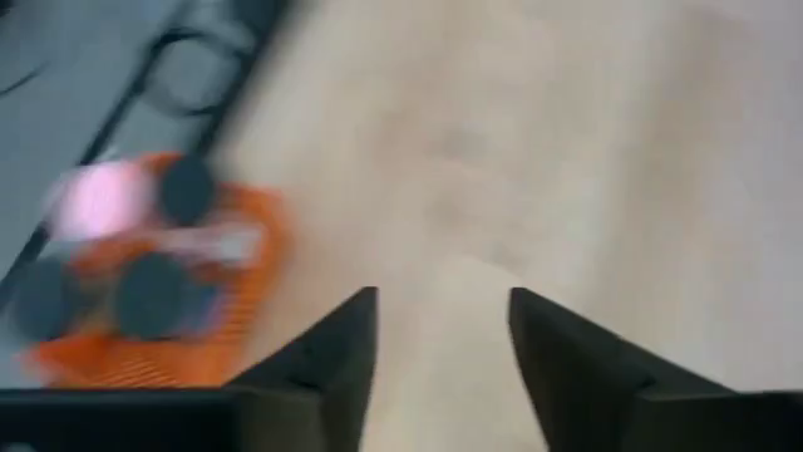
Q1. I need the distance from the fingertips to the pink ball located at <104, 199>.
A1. About 203 millimetres

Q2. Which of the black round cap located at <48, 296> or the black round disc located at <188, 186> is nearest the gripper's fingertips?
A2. The black round disc

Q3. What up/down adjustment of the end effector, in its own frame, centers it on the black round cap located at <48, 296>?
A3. 46 millimetres down

